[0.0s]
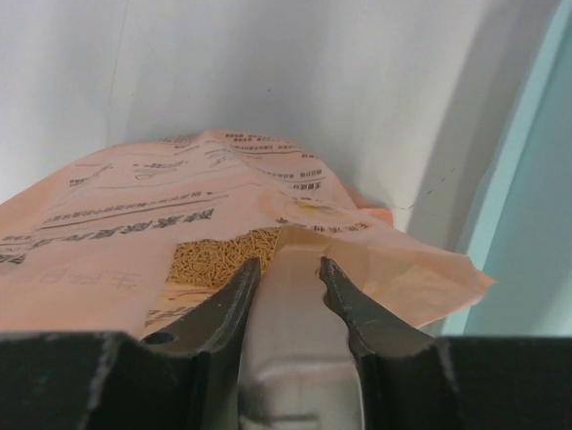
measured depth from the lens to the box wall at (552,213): 7.3 inches.
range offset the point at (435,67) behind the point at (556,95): 4.3 inches.
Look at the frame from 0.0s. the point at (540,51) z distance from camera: 8.8 inches.
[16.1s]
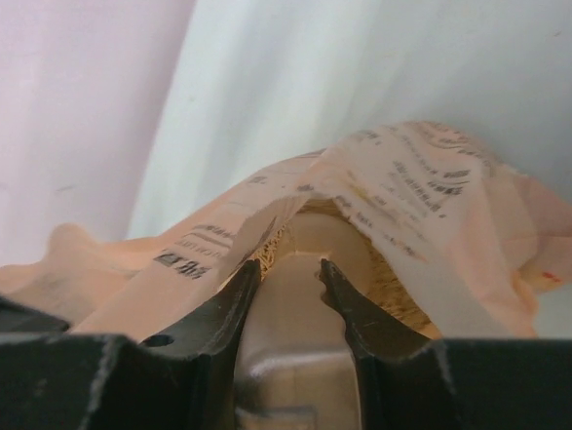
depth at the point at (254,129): 18.6 inches.
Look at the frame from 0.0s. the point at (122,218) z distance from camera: 6.7 inches.
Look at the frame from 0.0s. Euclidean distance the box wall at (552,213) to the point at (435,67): 7.2 inches.
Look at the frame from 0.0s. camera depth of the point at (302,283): 4.6 inches.
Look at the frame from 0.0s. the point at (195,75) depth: 14.1 inches.
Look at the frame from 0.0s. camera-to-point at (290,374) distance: 2.7 inches.
